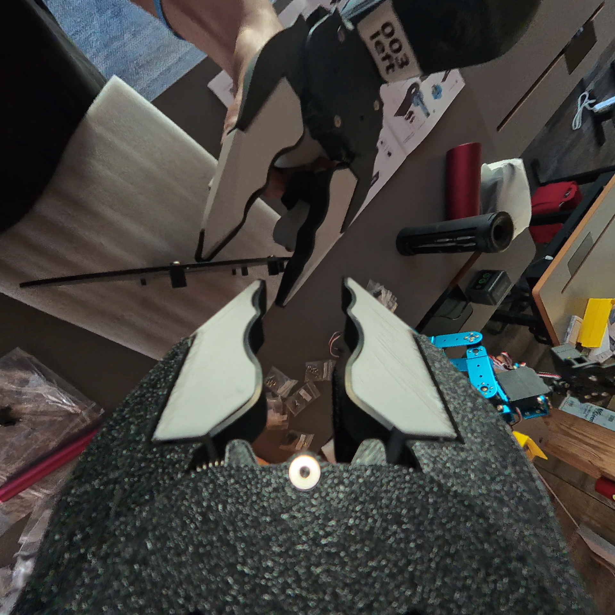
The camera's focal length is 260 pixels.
Query: Determine whether the spot at (86, 422) is positioned at a distance of less than 80 centimeters from the camera.
a) No
b) Yes
Result: b) Yes
Query: Please tell me the depth of the spot at (203, 389) as seen from the camera.
a) 7 centimeters
b) 10 centimeters
c) 15 centimeters
d) 5 centimeters
Result: a) 7 centimeters
Query: please estimate depth for the spot at (275, 113)
a) 21 centimeters
b) 13 centimeters
c) 8 centimeters
d) 33 centimeters
Result: b) 13 centimeters
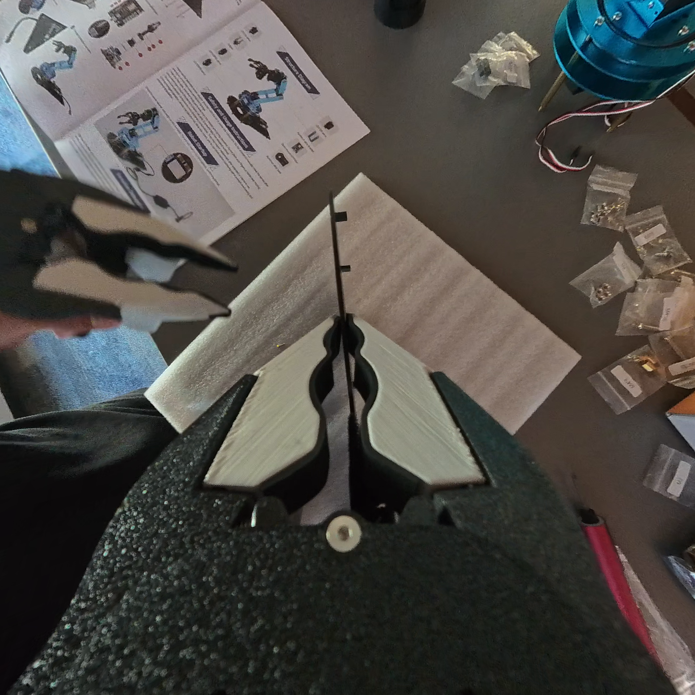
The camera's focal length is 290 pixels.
Query: Determine whether the spot at (366, 353) is positioned at a distance of less than 7 centimeters from the camera.
a) Yes
b) No
Result: b) No
Query: Please tell me the depth of the spot at (102, 253) as seen from the camera.
a) 30 centimeters
b) 45 centimeters
c) 21 centimeters
d) 66 centimeters
Result: c) 21 centimeters
Query: please estimate depth for the spot at (631, 47)
a) 16 centimeters
b) 33 centimeters
c) 23 centimeters
Result: c) 23 centimeters
